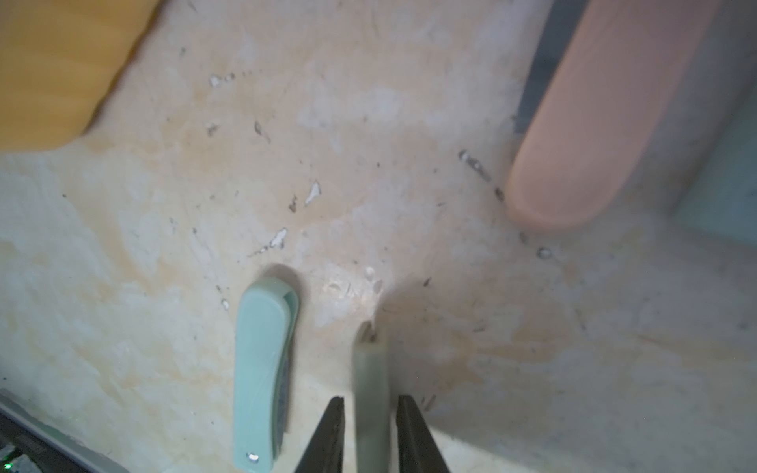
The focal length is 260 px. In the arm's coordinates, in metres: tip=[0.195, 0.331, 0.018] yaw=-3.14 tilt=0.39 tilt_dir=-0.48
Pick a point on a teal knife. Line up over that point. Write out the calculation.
Teal knife: at (262, 377)
Spot straight below the gripper: (375, 401)
Gap right in the image: about -0.043 m
Gap up in the image: about 0.002 m
Image right, in the arm's axes = (cos(yaw), sin(yaw)) = (cos(-3.14), sin(-3.14)) = (-1.000, -0.002)
Image up, in the arm's axes = (-sin(yaw), cos(yaw)) = (0.002, -1.000)
Move = gap right * image right + gap up * image up = -0.043 * (-1.000, -0.002) + 0.002 * (0.002, -1.000) = (0.043, -0.002) m
New position = tip + move = (0.195, 0.331) + (0.043, -0.002) = (0.238, 0.329) m
Distance to move = sqrt(0.043^2 + (-0.002)^2) = 0.043 m
Lined up already (within 0.02 m)? 0.043 >= 0.02, so no
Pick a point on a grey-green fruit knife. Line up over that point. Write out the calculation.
Grey-green fruit knife: at (371, 369)
Spot straight below the gripper: (375, 401)
Gap right in the image: about 0.002 m
Gap up in the image: about 0.019 m
Image right, in the arm's axes = (cos(yaw), sin(yaw)) = (cos(-3.14), sin(-3.14)) = (-1.000, -0.002)
Image up, in the arm's axes = (-sin(yaw), cos(yaw)) = (0.002, -1.000)
Move = gap right * image right + gap up * image up = 0.002 * (-1.000, -0.002) + 0.019 * (0.002, -1.000) = (-0.002, -0.019) m
New position = tip + move = (0.195, 0.331) + (-0.002, -0.019) = (0.193, 0.312) m
Distance to move = sqrt((-0.002)^2 + (-0.019)^2) = 0.019 m
Lined up already (within 0.02 m)? 0.019 < 0.02, so yes
